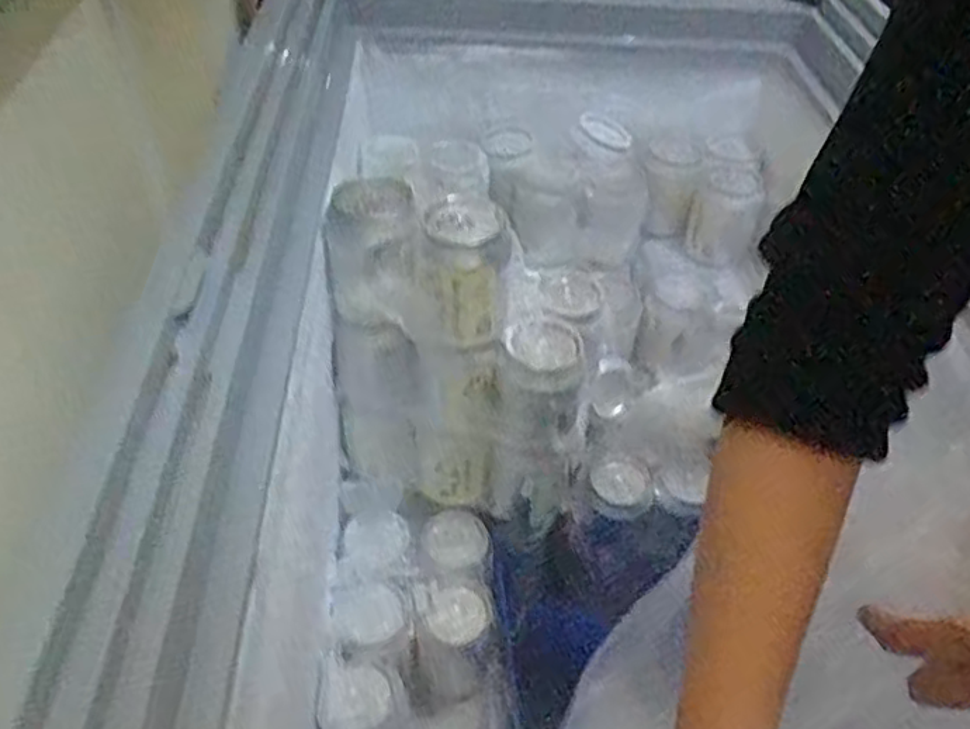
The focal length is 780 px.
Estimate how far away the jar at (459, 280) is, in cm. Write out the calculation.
Edges: (464, 194), (464, 348)
Physical size ~ 10.6 cm
Size in pixels = 348 - 194 = 154 px
Distance from the camera = focal length * physical size / size in pixels = 780 * 10.6 / 154 = 53.7 cm
